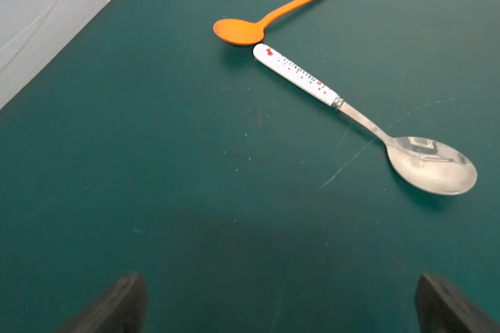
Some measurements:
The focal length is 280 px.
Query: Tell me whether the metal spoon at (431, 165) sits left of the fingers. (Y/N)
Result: N.
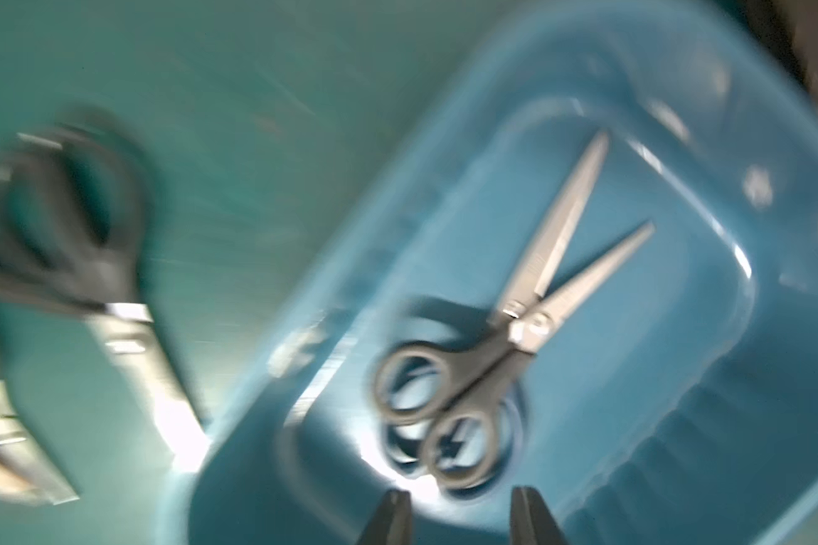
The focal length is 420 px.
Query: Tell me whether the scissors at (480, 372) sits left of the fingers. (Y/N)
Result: N.
